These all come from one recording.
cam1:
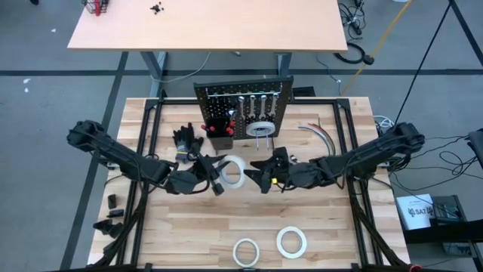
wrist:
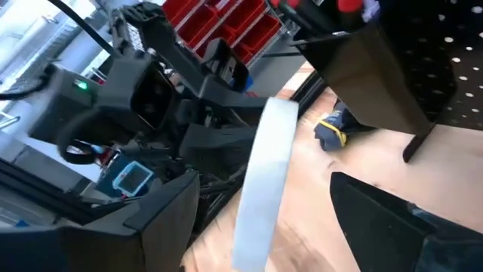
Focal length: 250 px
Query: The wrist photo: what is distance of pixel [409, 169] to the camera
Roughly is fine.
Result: about 343 millimeters
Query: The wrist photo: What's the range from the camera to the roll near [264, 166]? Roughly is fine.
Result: about 120 millimeters
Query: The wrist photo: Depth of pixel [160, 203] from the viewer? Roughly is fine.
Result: about 71 millimeters
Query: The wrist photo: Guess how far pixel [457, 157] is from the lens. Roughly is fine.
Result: about 310 millimeters
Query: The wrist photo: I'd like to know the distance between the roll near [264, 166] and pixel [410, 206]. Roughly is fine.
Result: about 62 millimeters
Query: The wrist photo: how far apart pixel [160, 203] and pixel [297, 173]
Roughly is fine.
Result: about 449 millimeters
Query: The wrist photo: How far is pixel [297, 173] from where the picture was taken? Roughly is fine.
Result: about 495 millimeters
